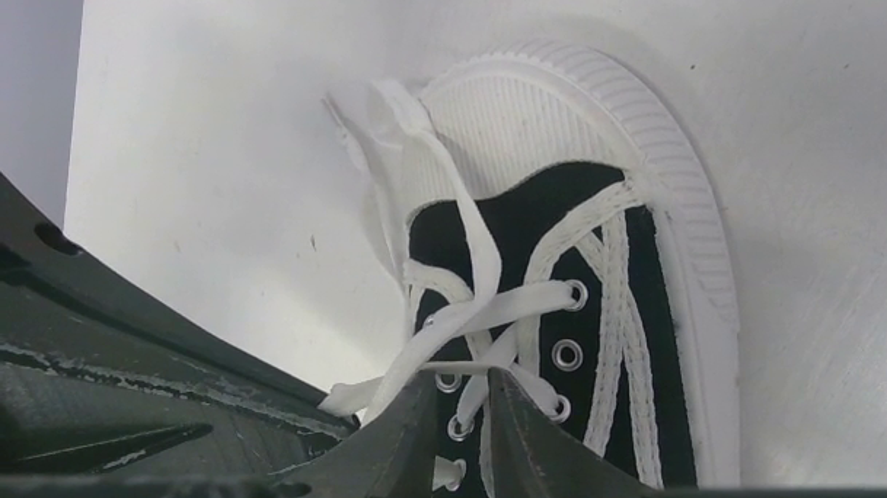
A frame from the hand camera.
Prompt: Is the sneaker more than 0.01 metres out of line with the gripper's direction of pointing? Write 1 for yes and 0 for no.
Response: 1

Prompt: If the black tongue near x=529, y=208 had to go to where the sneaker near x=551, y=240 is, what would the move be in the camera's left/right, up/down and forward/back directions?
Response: right 0.005 metres, then down 0.010 metres, then back 0.009 metres

